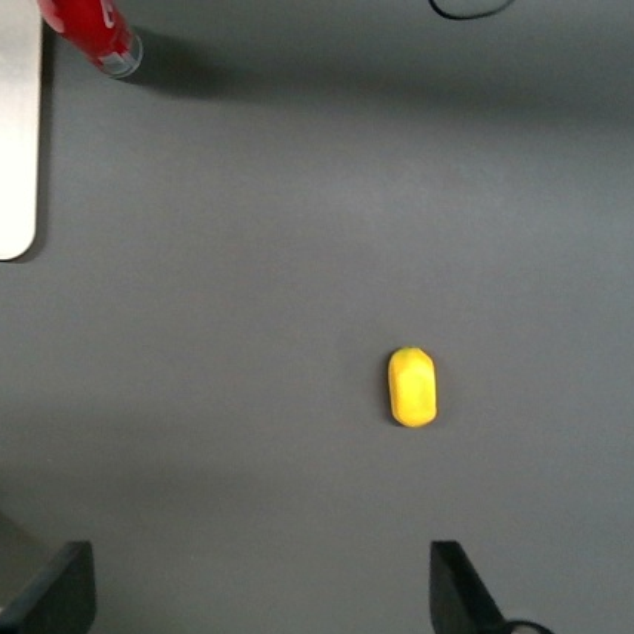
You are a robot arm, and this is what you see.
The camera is 23 inches above the table.
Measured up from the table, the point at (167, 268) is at 0 inches.
